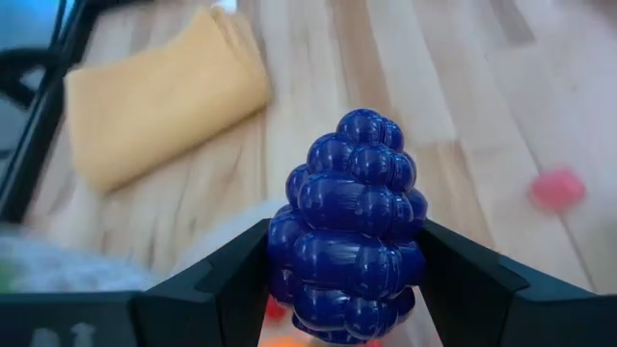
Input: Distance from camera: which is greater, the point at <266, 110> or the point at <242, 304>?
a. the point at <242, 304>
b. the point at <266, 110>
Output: b
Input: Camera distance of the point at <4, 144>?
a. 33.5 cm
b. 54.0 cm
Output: a
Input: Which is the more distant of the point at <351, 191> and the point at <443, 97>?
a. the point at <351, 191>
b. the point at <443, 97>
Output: b
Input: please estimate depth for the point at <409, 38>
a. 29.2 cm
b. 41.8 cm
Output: a
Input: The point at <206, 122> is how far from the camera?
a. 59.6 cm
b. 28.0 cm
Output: b
